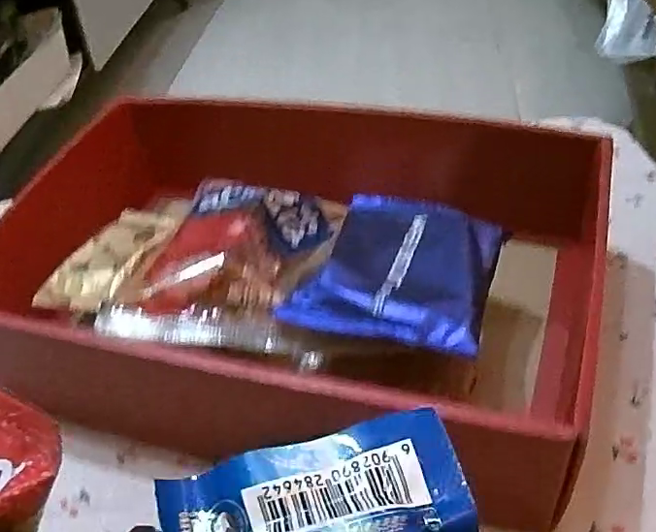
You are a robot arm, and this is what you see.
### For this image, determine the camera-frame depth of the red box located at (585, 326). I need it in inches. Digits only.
9.9

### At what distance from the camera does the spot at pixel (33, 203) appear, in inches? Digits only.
14.3

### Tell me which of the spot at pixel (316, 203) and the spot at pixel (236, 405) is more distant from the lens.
spot at pixel (316, 203)

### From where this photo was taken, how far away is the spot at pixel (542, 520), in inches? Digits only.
9.9

